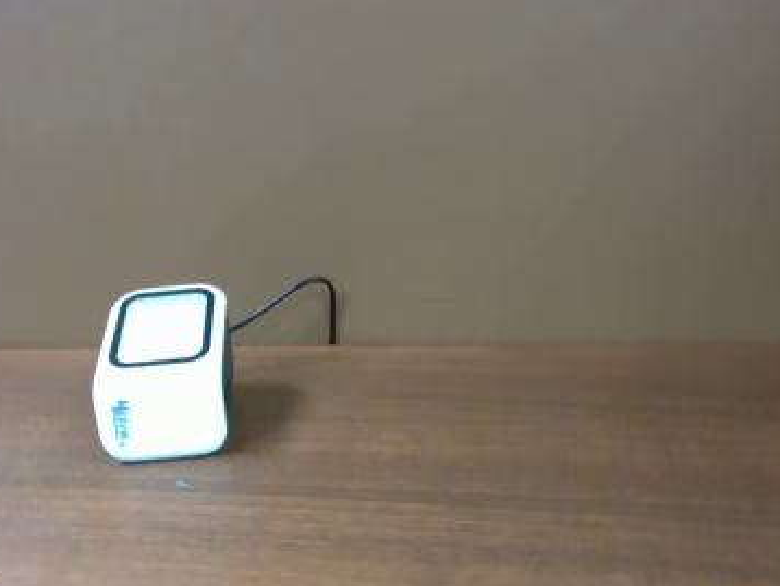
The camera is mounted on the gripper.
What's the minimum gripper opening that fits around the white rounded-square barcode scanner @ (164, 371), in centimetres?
9.2 centimetres
